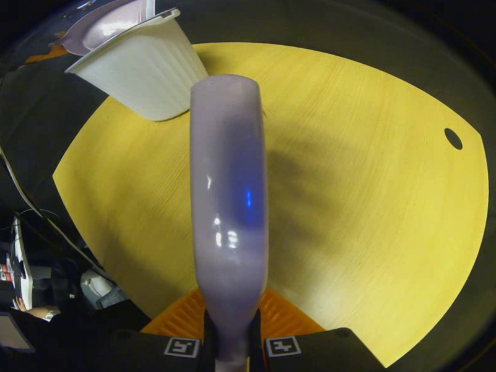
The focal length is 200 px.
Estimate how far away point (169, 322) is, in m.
0.086
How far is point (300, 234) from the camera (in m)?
0.191
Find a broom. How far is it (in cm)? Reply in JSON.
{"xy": [229, 198], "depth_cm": 8.4}
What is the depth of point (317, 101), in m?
0.200
